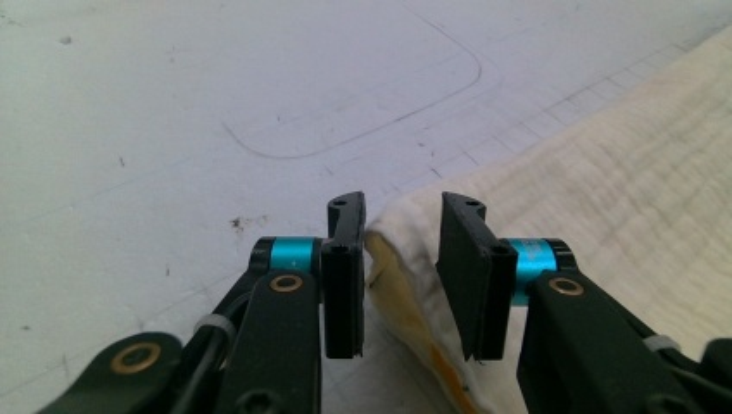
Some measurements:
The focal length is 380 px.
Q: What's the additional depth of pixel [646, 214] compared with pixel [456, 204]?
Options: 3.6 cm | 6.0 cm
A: 6.0 cm
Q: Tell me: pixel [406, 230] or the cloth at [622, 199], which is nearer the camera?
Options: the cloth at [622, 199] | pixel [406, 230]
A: pixel [406, 230]
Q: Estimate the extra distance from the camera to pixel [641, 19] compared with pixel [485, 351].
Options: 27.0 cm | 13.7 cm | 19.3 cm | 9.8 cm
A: 19.3 cm
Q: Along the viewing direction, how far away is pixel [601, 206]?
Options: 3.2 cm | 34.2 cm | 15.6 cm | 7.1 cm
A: 15.6 cm
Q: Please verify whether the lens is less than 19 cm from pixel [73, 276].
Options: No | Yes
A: Yes
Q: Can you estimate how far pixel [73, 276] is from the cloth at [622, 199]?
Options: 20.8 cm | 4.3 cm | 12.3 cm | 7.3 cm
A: 20.8 cm
